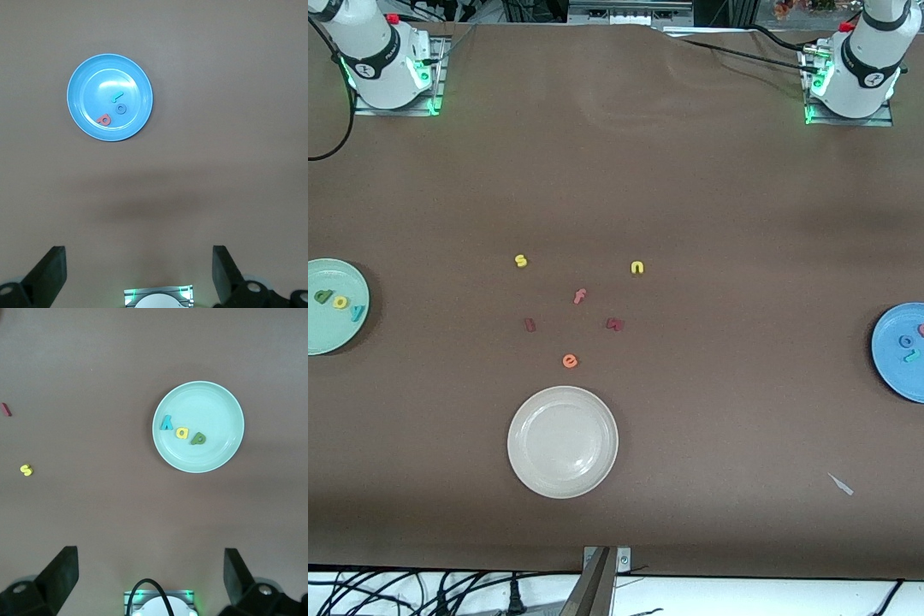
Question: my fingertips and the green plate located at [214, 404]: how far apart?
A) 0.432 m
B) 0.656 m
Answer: A) 0.432 m

